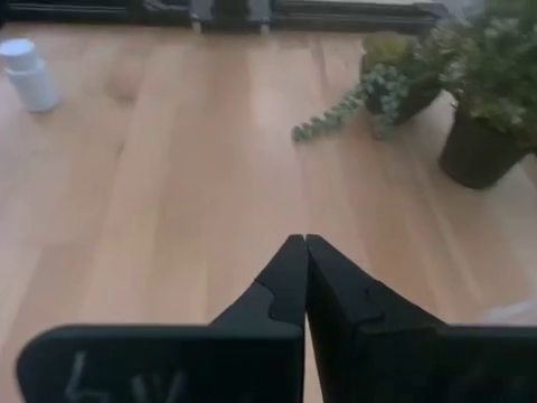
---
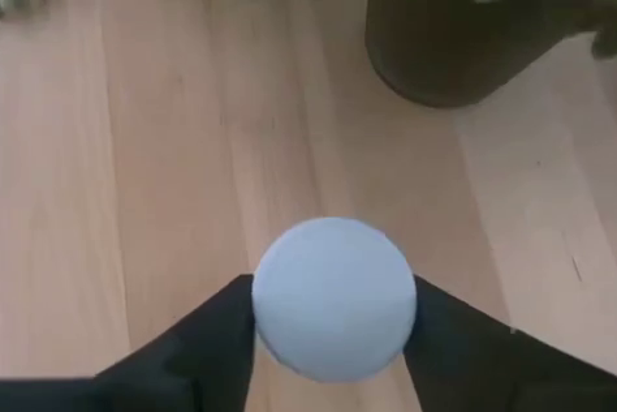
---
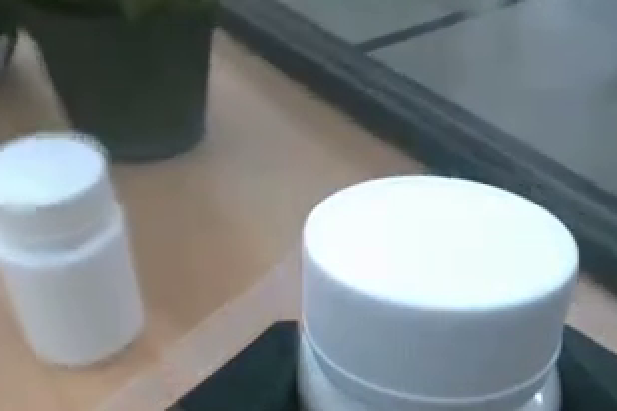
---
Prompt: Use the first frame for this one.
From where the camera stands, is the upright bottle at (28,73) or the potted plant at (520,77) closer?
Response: the potted plant

